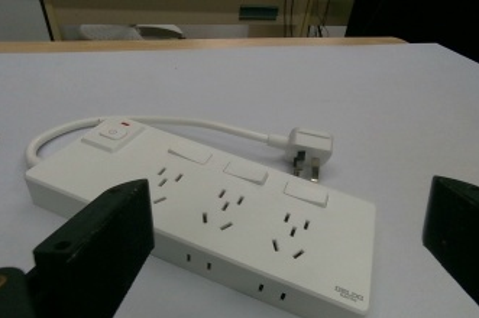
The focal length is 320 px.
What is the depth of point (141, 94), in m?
0.33
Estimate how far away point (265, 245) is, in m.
0.18
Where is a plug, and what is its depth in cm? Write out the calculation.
Pixel: (308, 143)
Edges: (270, 140), (327, 159)
Size in pixels = sqrt((327 - 270)^2 + (159 - 140)^2) = 60 px
Actual size ≈ 5.1 cm
Distance from the camera = focal length * actual size / size in pixels = 320 * 5.1 / 60 = 27.2 cm
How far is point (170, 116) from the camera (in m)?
0.31
